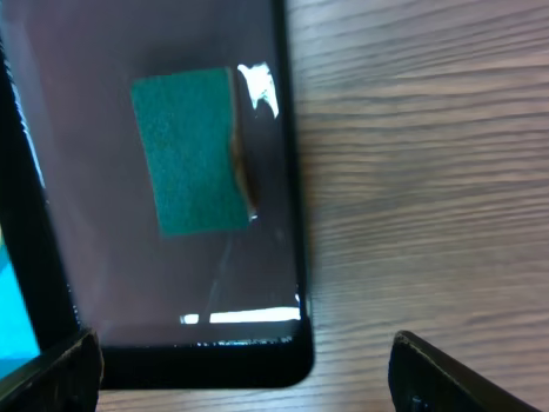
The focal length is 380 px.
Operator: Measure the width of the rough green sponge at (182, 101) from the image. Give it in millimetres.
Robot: 49
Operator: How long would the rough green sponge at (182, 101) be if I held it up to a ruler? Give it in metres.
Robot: 0.089
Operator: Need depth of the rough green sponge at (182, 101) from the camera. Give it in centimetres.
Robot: 20.7
